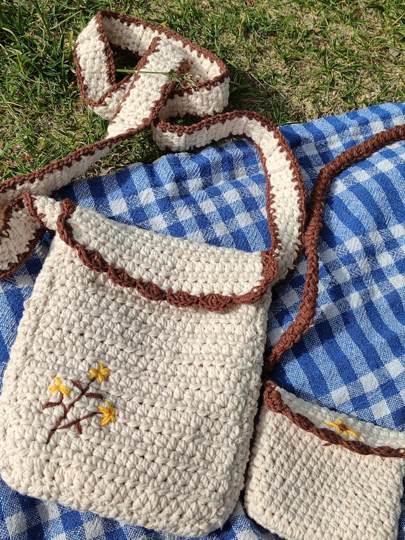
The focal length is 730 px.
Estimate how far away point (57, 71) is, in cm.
67.9
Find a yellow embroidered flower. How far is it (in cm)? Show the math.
Pixel: (343, 429)
Opposite edges: (325, 422), (358, 437)
Span in the image = sqrt((358 - 325)**2 + (437 - 422)**2) = 36 px
Real span ~ 2.7 cm
Depth = focal length * real span / span in the image = 730 * 2.7 / 36 = 54.8 cm
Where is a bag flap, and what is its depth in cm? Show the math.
Pixel: (155, 259)
Opposite edges: (30, 210), (263, 293)
Span in the image = sqrt((263 - 30)**2 + (293 - 210)**2) = 247 px
Real span ~ 18.3 cm
Depth = focal length * real span / span in the image = 730 * 18.3 / 247 = 54.1 cm
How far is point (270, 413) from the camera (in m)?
0.54
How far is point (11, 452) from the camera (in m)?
0.49
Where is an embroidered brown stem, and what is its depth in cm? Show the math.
Pixel: (70, 407)
Opposite edges: (46, 443), (94, 379)
Span in the image = sqrt((94 - 46)**2 + (443 - 379)**2) = 80 px
Real span ~ 5.5 cm
Depth = focal length * real span / span in the image = 730 * 5.5 / 80 = 50.2 cm
